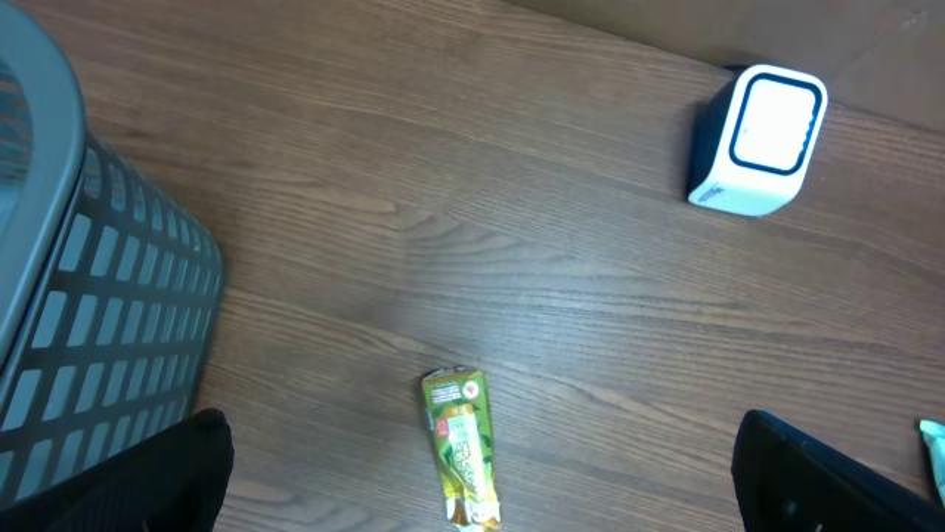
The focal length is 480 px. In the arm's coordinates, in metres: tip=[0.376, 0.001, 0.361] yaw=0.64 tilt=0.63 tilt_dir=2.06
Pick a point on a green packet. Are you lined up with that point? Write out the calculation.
Green packet: at (454, 384)
Where the gripper would land, going straight down: (431, 368)
Offset right in the picture ~ 0.019 m
Offset up in the picture ~ -0.013 m
Picture right, in the arm's axes = (cos(yaw), sin(yaw)) = (cos(0.64), sin(0.64)) = (0.802, 0.597)
Picture up, in the arm's axes = (-sin(yaw), cos(yaw)) = (-0.597, 0.802)
Move = offset right * picture right + offset up * picture up = 0.019 * (0.802, 0.597) + (-0.013) * (-0.597, 0.802) = (0.023, 0.001) m
New position = tip + move = (0.376, 0.001) + (0.023, 0.001) = (0.399, 0.002) m
Length of the move = sqrt(0.023**2 + 0.001**2) = 0.023 m
Lined up (within 0.02 m)? 0.023 >= 0.02, so no
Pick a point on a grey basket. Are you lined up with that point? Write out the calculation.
Grey basket: at (112, 274)
Where the gripper would land, going straight down: (431, 368)
Offset right in the picture ~ -0.175 m
Offset up in the picture ~ 0.054 m
Picture right, in the arm's axes = (cos(yaw), sin(yaw)) = (cos(0.64), sin(0.64)) = (0.802, 0.597)
Picture up, in the arm's axes = (-sin(yaw), cos(yaw)) = (-0.597, 0.802)
Move = offset right * picture right + offset up * picture up = -0.175 * (0.802, 0.597) + 0.054 * (-0.597, 0.802) = (-0.173, -0.061) m
New position = tip + move = (0.376, 0.001) + (-0.173, -0.061) = (0.203, -0.060) m
Length of the move = sqrt((-0.173)**2 + (-0.061)**2) = 0.183 m
Lined up (within 0.02 m)? 0.183 >= 0.02, so no
